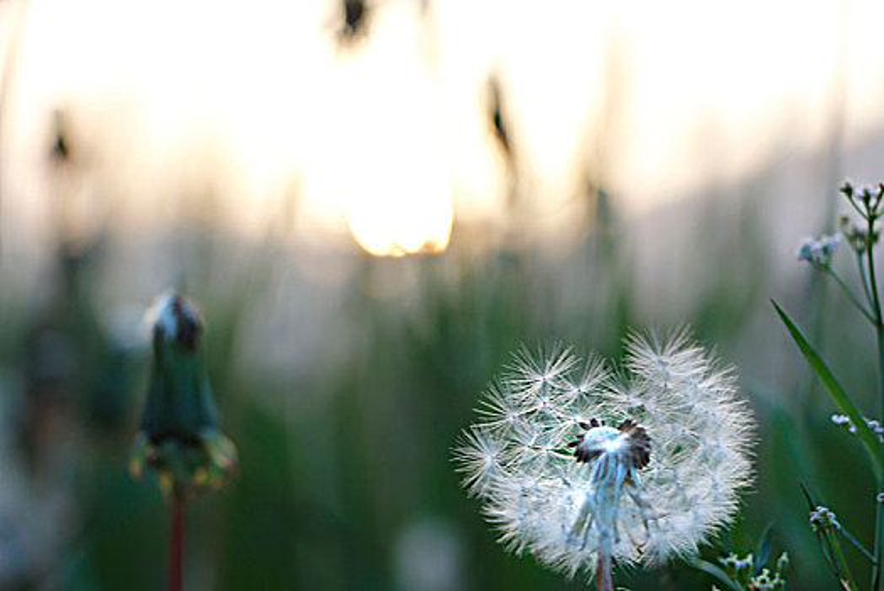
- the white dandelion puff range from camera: 7.6 inches
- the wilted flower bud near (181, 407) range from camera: 10.2 inches
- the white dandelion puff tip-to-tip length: 1.6 inches
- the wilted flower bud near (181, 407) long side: 1.4 inches
